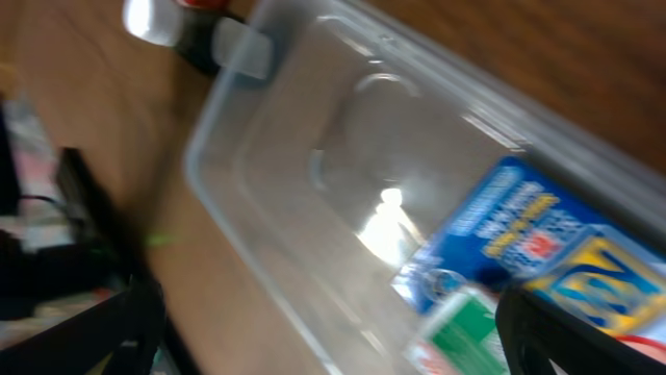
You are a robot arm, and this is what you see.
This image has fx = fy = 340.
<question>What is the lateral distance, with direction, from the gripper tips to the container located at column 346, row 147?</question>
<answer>1.1 centimetres right</answer>
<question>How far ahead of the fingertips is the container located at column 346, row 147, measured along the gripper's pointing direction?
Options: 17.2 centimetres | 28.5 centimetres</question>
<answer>17.2 centimetres</answer>
